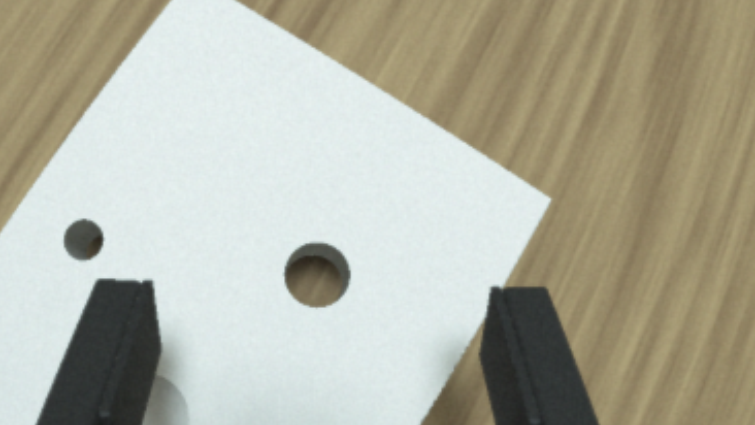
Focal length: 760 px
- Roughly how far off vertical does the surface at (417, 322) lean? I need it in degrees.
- About 90 degrees
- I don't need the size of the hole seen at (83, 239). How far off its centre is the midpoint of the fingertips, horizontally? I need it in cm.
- About 6 cm
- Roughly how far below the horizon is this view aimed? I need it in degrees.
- About 77 degrees
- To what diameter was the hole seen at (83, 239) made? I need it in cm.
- About 1 cm
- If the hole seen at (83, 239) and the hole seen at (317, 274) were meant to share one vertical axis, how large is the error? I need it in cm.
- About 6 cm
